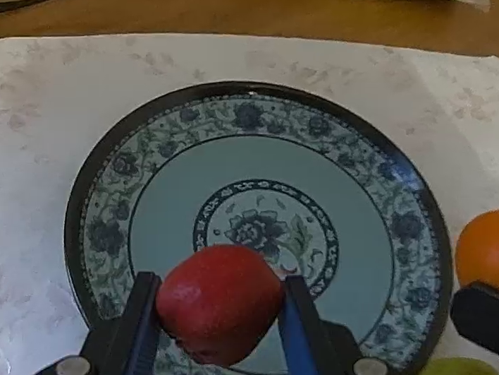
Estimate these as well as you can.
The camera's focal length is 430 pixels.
**Which way, left or right in the camera's view, would the orange at [498, 252] move if kicked on the side turned toward the red fruit at [220, 299]?
Options: left | right**
right

**If a laser pointer's dot moved from the orange at [498, 252] to the red fruit at [220, 299] on a screen displaying this picture, would it travel left or right?
Options: left | right**
left

